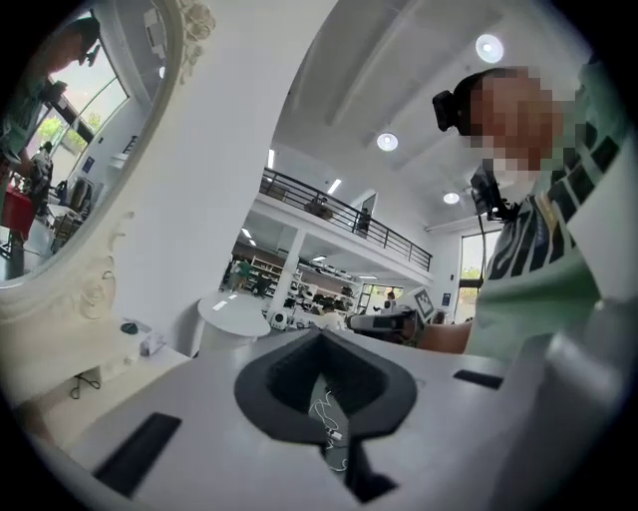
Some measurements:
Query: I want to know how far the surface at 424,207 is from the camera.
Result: roughly 5.52 meters
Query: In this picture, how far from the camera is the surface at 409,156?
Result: roughly 3.90 meters
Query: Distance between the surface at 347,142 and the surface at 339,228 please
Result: roughly 3.23 meters
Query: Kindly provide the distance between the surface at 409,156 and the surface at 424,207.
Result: roughly 2.55 meters
